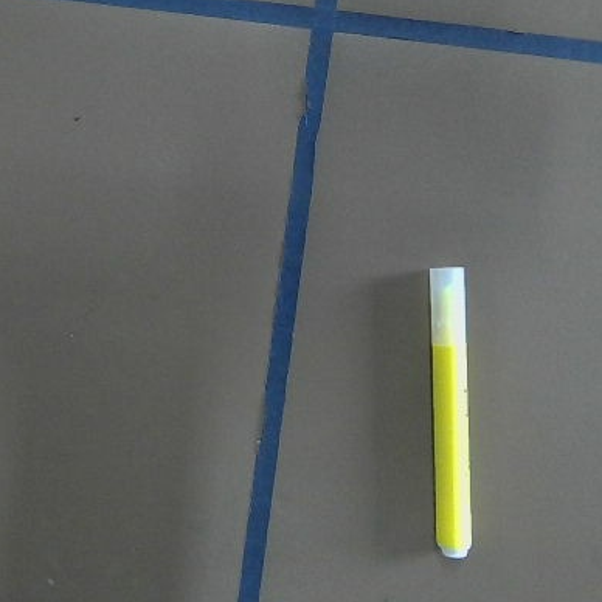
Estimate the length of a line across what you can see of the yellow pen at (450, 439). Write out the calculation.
Real span ≈ 13.3 cm
Edges: (446, 269), (454, 557)
Apparent span = √((454 − 446)² + (557 − 269)²) = 288 px
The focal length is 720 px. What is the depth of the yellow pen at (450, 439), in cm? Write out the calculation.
Depth = focal length × real span / apparent span = 720 × 13.3 / 288 = 33.2 cm
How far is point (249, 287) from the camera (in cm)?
34.1
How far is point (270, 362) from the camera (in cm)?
34.1
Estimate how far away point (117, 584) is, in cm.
34.2
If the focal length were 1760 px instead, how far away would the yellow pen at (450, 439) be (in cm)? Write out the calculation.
Depth = focal length × real span / apparent span = 1760 × 13.3 / 288 = 81.3 cm
